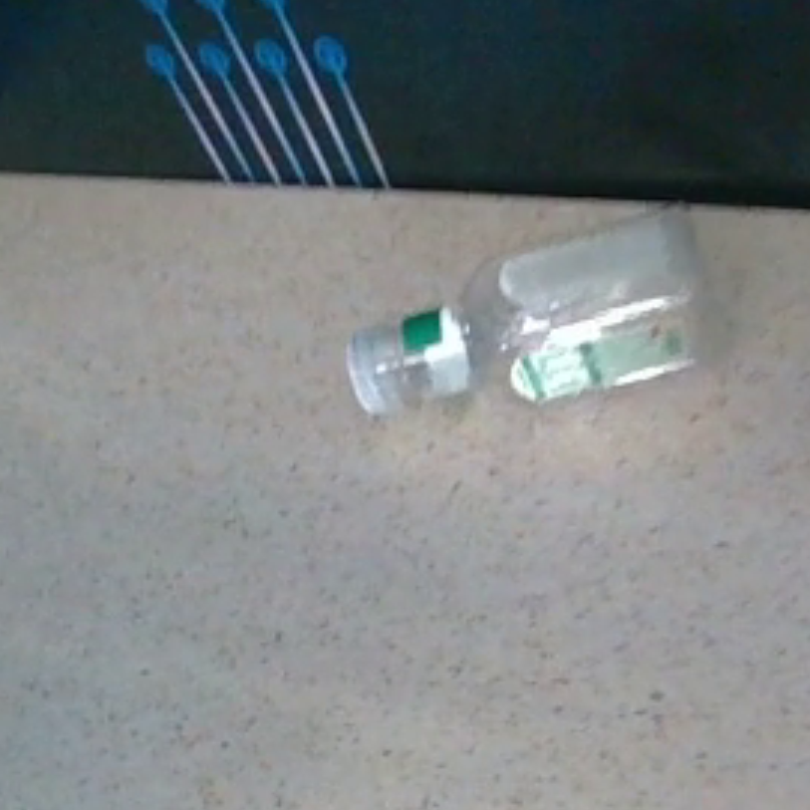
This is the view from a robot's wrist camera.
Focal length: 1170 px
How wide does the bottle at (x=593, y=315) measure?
64 mm

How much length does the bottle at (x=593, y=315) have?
160 mm

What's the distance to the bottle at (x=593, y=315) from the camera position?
496 mm

